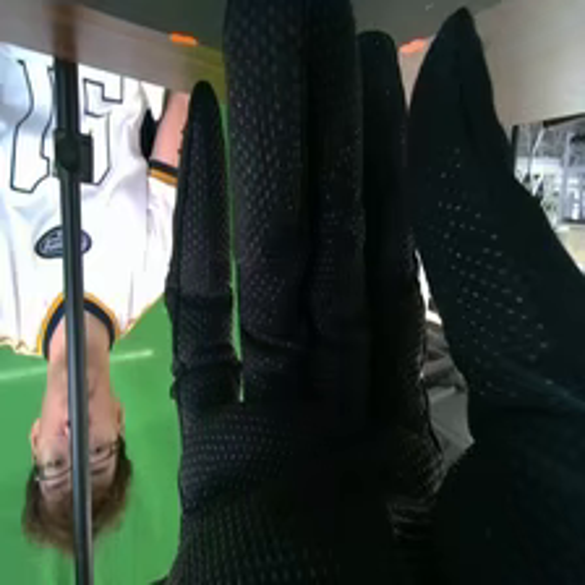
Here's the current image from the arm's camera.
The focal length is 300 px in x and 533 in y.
- the surface at (95, 301) z distance from camera (inches): 25.6
- distance from camera to the surface at (113, 225) (inches): 25.2
- nearer the camera, the surface at (22, 460) or the surface at (113, 171): surface at (113, 171)
- sensor-to-surface at (137, 139) distance (inches): 24.9
- proximity winner the surface at (77, 144) vs the surface at (150, 202): surface at (77, 144)
- real distance the surface at (137, 139) to the surface at (150, 202) (inches): 3.1
